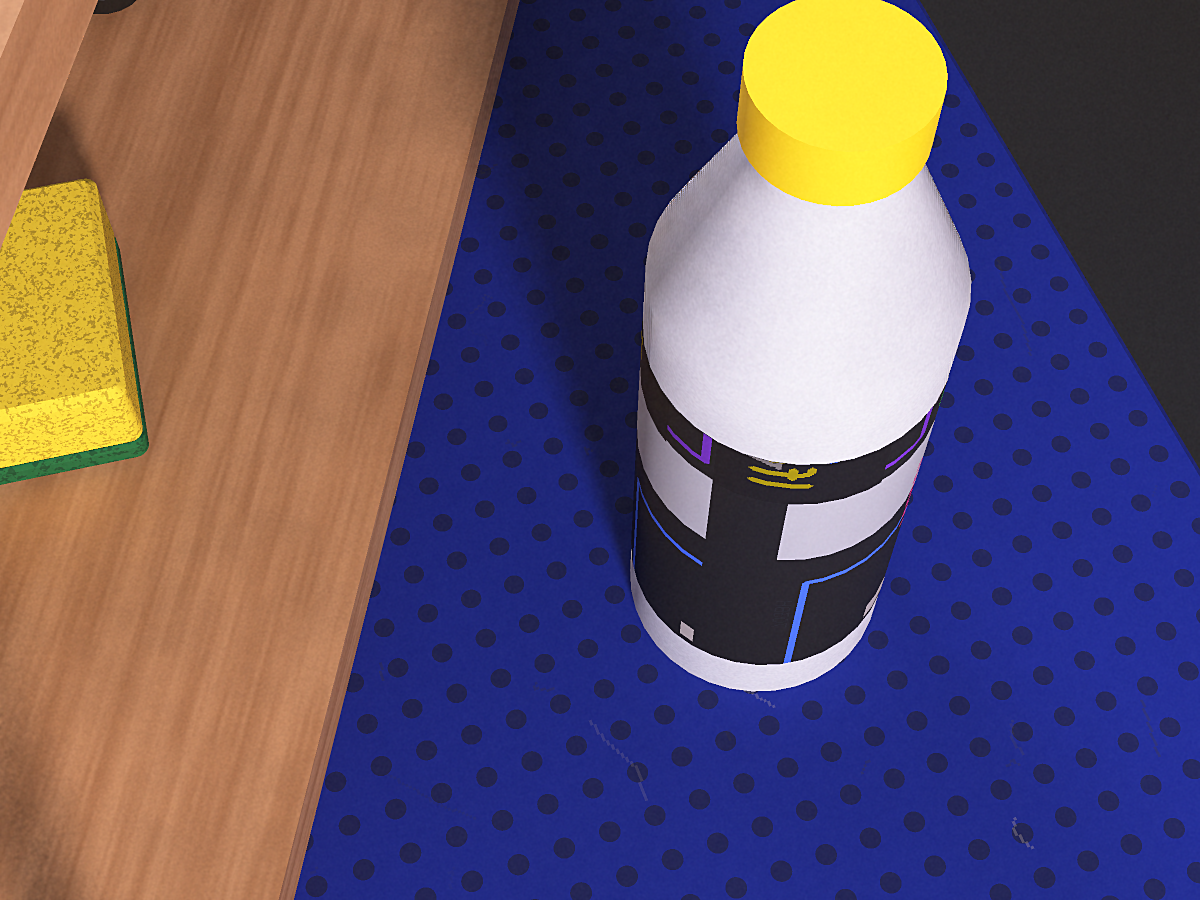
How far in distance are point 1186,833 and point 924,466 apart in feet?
0.328

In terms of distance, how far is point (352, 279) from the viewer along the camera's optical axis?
1.484 ft

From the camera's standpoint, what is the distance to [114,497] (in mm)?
424

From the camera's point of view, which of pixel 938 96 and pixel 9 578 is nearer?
pixel 938 96

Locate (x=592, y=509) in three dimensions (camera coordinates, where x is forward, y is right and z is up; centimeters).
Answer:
(44.0, -0.2, -1.4)

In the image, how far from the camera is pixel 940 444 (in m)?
0.449

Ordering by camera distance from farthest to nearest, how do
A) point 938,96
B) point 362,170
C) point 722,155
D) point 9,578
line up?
1. point 362,170
2. point 9,578
3. point 722,155
4. point 938,96

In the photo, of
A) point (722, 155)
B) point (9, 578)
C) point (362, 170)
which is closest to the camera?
point (722, 155)

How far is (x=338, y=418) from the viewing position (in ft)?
1.424

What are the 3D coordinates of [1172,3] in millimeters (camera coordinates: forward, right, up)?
(1706, 509, 397)

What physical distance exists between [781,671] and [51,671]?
0.154m

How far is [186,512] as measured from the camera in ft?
1.385

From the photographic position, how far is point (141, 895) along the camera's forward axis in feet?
1.248

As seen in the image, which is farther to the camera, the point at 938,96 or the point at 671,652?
the point at 671,652

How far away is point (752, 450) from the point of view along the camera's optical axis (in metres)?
0.328

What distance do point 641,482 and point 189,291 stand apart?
0.135 meters

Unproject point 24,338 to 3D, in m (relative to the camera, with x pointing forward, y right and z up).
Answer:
(0.411, -0.123, 0.024)

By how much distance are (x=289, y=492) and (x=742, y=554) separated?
11.5cm

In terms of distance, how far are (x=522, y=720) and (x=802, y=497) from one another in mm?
105

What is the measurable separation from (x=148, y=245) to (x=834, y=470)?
20.1 centimetres

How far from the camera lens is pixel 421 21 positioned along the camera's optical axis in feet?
1.612

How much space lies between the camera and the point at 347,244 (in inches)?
18.01
